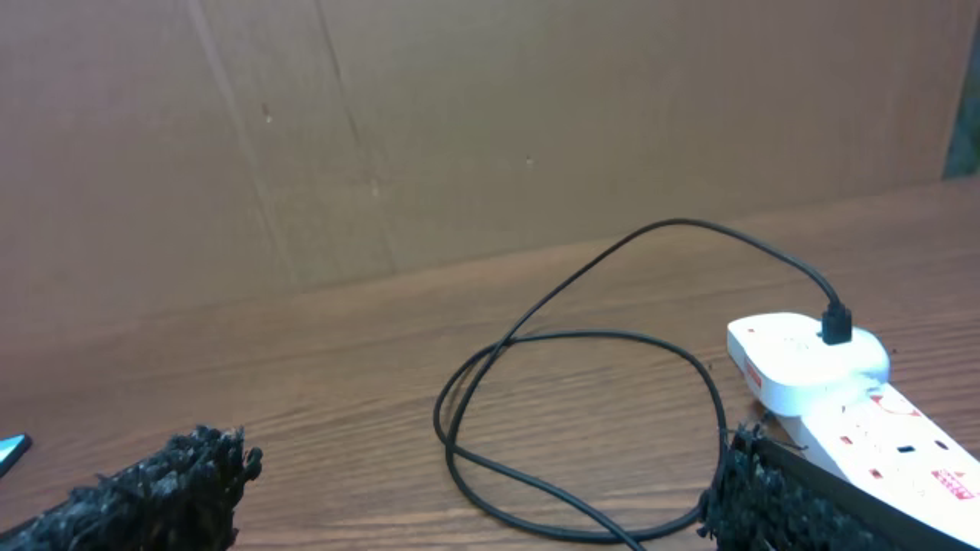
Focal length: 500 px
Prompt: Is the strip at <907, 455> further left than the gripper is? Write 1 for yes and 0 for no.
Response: 0

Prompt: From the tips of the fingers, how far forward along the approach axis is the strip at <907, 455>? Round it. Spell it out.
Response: twelve centimetres

